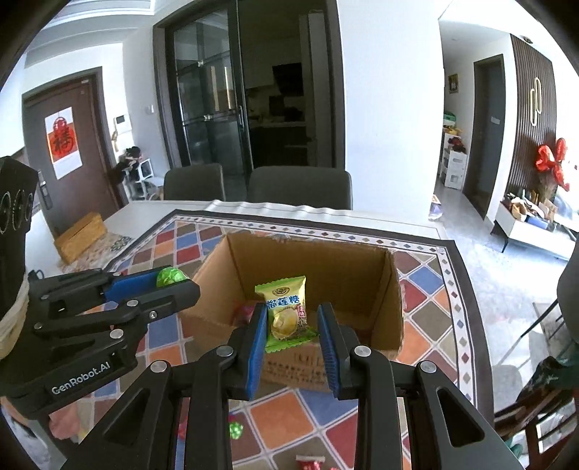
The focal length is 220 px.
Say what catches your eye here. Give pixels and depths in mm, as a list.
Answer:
- open cardboard box [393,304]: 221 mm
- green durian candy packet [288,313]: 110 mm

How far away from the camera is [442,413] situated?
42 mm

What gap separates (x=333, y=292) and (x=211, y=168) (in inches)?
32.63

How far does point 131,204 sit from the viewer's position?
0.97 metres

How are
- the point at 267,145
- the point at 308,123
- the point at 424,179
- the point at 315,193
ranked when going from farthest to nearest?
1. the point at 267,145
2. the point at 308,123
3. the point at 424,179
4. the point at 315,193

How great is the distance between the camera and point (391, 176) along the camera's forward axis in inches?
49.22

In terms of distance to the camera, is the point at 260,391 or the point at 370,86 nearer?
the point at 260,391

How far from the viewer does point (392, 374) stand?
0.195 feet

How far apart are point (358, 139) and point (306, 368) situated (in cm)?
130.7

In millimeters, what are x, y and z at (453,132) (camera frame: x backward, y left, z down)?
(-2486, -2550, -1853)

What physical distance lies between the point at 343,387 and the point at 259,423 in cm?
25.5

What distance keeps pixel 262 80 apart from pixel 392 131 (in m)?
2.87

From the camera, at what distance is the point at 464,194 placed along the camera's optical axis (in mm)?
2565

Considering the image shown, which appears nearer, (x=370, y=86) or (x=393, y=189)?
(x=370, y=86)

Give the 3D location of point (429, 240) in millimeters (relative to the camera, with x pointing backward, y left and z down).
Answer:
(-526, -370, -25)

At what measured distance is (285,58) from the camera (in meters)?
2.47

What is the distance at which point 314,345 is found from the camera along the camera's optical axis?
0.554 feet

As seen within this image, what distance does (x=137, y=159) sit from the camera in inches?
65.79
